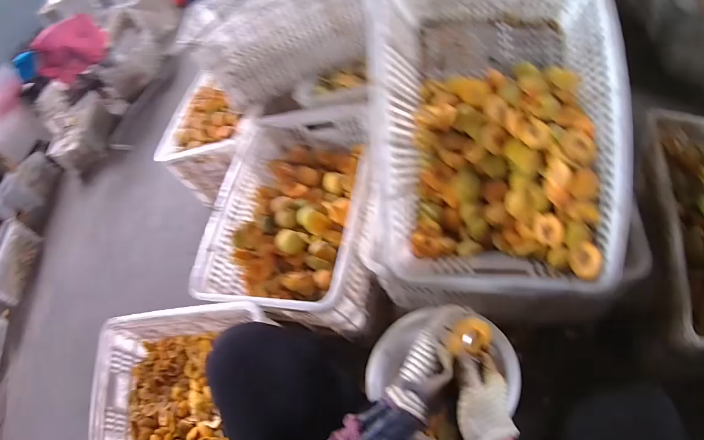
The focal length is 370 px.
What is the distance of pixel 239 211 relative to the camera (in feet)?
2.950

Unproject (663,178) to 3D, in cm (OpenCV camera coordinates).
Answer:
(58.3, -10.0, 51.7)

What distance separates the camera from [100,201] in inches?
67.85

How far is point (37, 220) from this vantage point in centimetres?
190.7

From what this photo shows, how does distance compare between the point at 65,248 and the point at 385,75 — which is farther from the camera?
the point at 65,248

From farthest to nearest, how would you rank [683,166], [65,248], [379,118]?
[65,248]
[683,166]
[379,118]

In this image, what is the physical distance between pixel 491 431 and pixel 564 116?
51.6cm

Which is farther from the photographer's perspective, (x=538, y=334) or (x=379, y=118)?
(x=538, y=334)

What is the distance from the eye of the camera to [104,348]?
2.447 feet

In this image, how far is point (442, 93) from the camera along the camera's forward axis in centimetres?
68.9

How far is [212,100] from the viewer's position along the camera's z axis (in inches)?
46.42

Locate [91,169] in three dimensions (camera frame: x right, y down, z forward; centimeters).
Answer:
(-158.6, -35.9, 186.7)

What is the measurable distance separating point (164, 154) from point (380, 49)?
84.3cm

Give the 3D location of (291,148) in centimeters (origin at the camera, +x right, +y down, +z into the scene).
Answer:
(-16.7, -20.2, 102.3)

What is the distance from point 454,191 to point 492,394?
0.403 metres

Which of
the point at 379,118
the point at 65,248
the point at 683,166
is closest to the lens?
the point at 379,118

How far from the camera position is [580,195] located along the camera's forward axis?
509 mm

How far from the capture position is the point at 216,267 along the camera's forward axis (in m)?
0.812

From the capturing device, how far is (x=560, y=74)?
0.608m

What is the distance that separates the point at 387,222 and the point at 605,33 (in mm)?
446

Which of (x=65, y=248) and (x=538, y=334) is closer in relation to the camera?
(x=538, y=334)

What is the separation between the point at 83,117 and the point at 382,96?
8.891 feet

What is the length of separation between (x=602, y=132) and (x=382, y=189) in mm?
361
